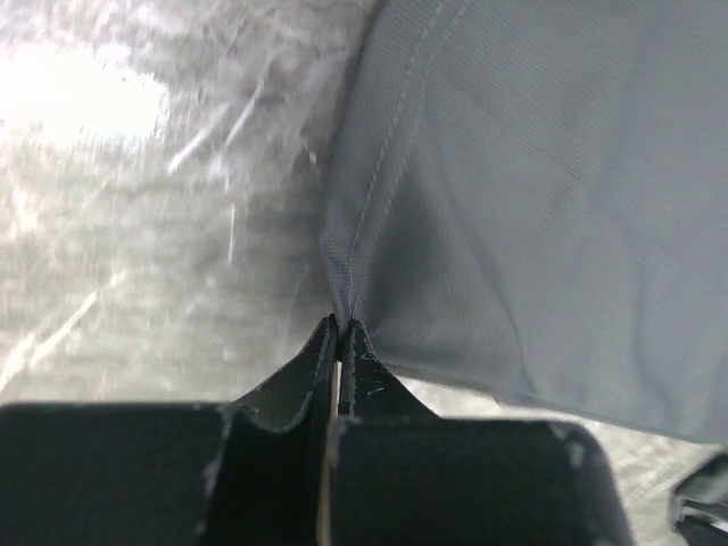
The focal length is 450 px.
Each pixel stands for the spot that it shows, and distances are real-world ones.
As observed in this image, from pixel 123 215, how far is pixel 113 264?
0.02 meters

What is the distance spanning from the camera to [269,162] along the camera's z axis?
5.00 inches

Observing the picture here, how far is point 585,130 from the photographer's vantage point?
14.1 centimetres

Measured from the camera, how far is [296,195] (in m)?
0.14

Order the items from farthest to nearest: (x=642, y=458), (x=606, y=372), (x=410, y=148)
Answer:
(x=642, y=458) → (x=606, y=372) → (x=410, y=148)

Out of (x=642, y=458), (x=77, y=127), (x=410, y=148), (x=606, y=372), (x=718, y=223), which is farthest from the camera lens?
(x=642, y=458)

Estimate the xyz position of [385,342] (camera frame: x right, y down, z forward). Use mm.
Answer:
(9, 25, 169)

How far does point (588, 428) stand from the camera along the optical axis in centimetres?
26.2

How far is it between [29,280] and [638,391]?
28.4 centimetres

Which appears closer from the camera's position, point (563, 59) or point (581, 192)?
point (563, 59)

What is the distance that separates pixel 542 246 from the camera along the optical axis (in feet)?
0.54

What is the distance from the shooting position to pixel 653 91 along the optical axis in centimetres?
14.1

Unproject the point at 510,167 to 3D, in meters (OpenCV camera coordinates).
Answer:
(0.047, -0.035, 0.143)

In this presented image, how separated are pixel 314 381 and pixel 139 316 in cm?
8.4

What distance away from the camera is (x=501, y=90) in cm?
12.7

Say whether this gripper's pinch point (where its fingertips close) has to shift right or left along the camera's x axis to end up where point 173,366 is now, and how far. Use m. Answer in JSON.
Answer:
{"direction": "left", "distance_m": 0.063}

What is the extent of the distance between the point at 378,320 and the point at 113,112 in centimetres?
10.3

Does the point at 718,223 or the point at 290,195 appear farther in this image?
the point at 718,223

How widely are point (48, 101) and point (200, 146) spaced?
0.04 m

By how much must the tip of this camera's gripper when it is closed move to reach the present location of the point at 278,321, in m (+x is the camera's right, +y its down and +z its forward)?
(-0.024, -0.001, 0.011)

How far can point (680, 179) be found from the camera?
16.6 centimetres

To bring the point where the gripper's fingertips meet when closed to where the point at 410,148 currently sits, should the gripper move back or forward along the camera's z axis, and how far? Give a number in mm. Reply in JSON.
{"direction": "back", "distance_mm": 19}

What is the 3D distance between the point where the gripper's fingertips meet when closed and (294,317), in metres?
0.02

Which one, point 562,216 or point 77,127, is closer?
point 77,127

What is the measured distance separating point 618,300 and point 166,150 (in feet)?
0.62

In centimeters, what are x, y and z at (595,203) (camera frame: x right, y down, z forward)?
(8.4, -2.6, 16.0)

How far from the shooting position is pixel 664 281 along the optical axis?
19.9cm
